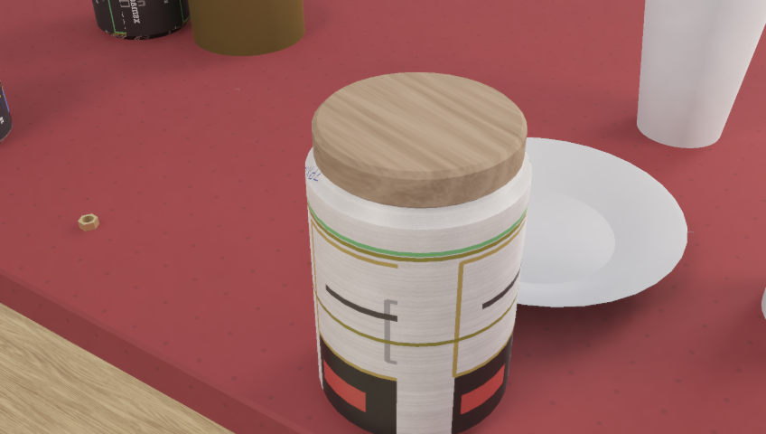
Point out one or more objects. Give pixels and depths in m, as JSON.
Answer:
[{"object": "nut", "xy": [88, 222], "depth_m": 0.476}]

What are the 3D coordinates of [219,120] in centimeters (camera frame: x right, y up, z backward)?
(-11.6, 6.8, -58.5)

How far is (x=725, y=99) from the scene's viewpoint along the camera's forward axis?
1.741 feet

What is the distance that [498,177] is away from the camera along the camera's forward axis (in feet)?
0.94

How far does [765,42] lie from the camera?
2.262ft

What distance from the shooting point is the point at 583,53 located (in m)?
0.67

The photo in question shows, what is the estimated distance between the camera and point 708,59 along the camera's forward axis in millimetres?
507

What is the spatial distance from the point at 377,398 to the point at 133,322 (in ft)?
0.48

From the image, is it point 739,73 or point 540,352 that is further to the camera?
point 739,73

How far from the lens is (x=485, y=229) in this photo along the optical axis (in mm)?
291

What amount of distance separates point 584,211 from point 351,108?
8.65 inches

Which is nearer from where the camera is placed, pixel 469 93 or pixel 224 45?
pixel 469 93

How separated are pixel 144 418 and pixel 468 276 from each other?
1.11m

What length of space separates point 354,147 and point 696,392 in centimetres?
20.3

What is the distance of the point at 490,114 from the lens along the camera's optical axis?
0.31 meters

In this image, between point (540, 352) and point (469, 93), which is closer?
point (469, 93)

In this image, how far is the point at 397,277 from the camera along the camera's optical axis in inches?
11.66

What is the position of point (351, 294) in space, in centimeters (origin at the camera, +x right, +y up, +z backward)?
(-1.2, -2.9, -31.1)
